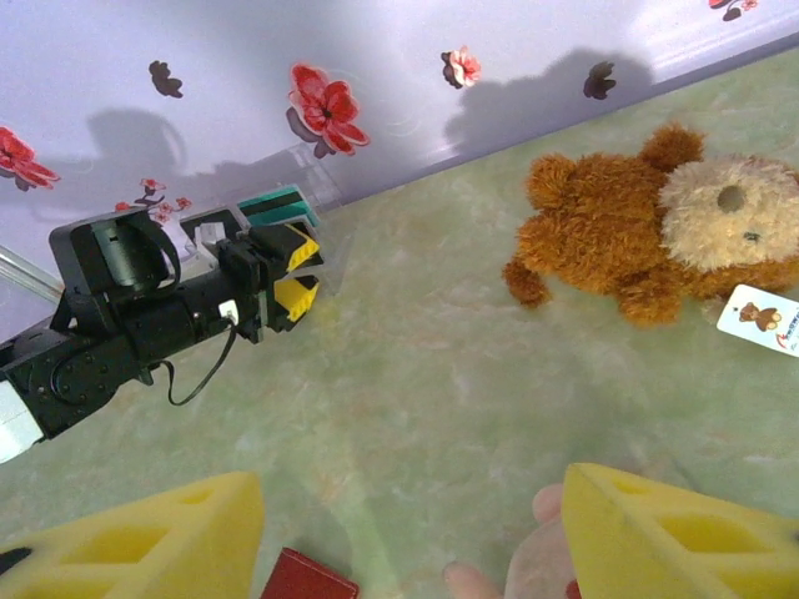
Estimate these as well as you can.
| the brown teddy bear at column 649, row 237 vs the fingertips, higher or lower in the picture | higher |
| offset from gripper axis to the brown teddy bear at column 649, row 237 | 6 in to the right and 1 in down |
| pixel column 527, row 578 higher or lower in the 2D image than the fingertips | lower |
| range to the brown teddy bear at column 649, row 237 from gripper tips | 12 in |
